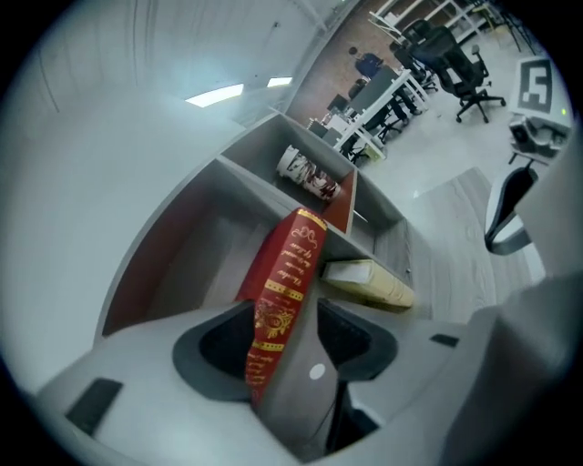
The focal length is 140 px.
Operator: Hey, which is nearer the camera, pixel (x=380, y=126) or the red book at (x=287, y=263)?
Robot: The red book at (x=287, y=263)
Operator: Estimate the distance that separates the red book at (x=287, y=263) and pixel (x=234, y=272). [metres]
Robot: Roughly 0.177 m
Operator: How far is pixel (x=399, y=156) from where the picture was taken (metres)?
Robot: Roughly 1.599 m
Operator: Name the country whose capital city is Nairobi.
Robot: Kenya
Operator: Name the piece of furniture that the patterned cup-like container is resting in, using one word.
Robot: Shelf
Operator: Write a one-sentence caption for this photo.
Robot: A gripper reaches for an ornate book on a shelf, with an office in the background.
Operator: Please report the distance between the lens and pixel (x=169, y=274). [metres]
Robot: Roughly 0.207 m
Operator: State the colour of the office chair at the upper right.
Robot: Black
